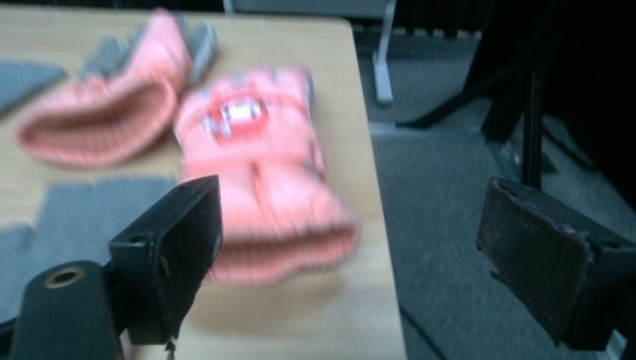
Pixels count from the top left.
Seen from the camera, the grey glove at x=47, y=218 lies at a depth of 18.4 cm.
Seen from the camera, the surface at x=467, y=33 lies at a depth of 203.1 cm.
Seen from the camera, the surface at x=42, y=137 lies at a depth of 21.4 cm.
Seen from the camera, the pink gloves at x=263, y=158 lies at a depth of 16.5 cm.
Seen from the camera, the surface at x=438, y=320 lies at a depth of 76.0 cm.
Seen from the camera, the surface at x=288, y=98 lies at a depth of 21.2 cm.
